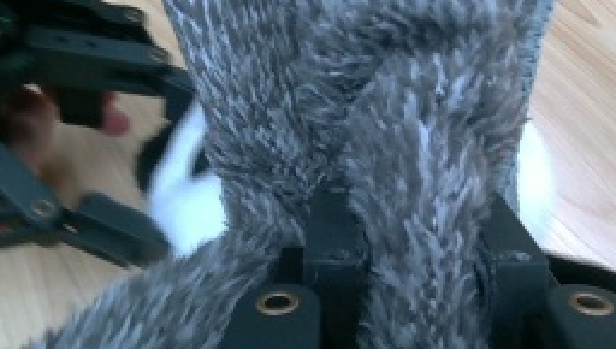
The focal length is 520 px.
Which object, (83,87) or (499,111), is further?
(83,87)

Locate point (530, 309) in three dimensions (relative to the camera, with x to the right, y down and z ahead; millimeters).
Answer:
(32, 20, 73)

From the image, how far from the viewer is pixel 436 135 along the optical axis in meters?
0.082

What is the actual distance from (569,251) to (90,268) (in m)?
0.222

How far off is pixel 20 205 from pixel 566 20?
23.8cm

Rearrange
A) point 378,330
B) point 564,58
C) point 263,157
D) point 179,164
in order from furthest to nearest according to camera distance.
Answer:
point 564,58 > point 179,164 > point 263,157 > point 378,330

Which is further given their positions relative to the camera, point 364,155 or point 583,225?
point 583,225

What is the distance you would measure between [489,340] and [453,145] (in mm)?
30

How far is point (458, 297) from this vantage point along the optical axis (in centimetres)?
7.4

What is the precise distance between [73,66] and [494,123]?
17.1 centimetres

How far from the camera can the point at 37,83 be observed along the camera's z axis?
0.207 m

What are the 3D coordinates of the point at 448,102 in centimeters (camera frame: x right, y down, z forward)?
(2.3, -1.2, 8.4)

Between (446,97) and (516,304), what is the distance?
0.112 feet

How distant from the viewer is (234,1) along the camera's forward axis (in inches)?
4.41

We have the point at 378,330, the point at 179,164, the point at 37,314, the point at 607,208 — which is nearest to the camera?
the point at 378,330

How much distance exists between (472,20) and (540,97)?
0.165 meters

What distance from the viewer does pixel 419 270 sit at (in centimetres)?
7.5

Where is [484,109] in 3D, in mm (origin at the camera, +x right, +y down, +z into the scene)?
(29, -11, 85)

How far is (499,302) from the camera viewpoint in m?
0.073

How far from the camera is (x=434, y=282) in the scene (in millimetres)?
74

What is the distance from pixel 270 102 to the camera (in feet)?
0.364

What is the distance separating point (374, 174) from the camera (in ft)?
0.275

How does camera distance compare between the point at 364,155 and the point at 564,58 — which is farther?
the point at 564,58
